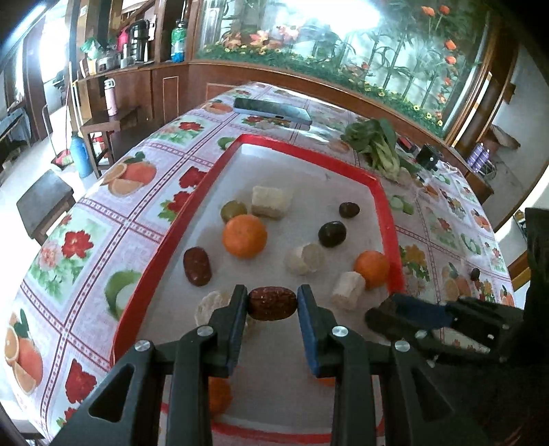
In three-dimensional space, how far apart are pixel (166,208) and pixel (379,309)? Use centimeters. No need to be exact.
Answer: That's roughly 21 cm.
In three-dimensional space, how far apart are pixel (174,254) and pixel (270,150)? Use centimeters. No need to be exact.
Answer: That's roughly 18 cm.
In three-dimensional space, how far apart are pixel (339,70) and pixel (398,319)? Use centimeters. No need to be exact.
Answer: That's roughly 133 cm.
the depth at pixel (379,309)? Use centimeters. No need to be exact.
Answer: Pixel (379,309) sits about 13 cm away.
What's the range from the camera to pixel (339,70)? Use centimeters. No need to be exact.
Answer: Maybe 90 cm.
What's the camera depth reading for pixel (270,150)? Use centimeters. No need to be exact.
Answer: That's 27 cm.
